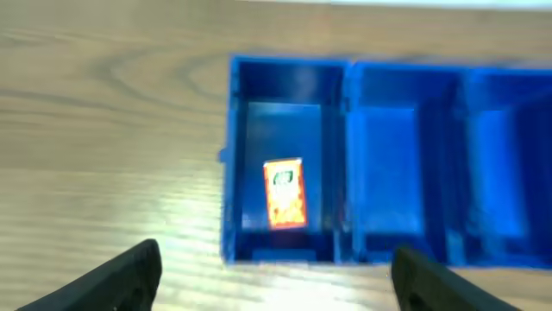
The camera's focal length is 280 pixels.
(1) Give me the depth of the blue tray at <347, 86>. Answer in a sentence.
Solution: From the lens, the blue tray at <347, 86> is about 0.225 metres away.
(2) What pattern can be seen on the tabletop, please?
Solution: Wood grain
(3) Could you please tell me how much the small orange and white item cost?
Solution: I'm sorry, but I can't tell its price from the photo.
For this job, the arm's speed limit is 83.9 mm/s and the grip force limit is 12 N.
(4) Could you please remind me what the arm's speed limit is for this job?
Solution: The arm's speed limit for this job is 83.9 mm/s.
(5) Compute the depth of the orange candy at <285, 193> in camera coordinates. Answer in a sentence.
Solution: By my estimate, the orange candy at <285, 193> is 0.263 metres from the camera.
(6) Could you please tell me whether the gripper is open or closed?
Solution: The gripper is open, with its two fingers apart.
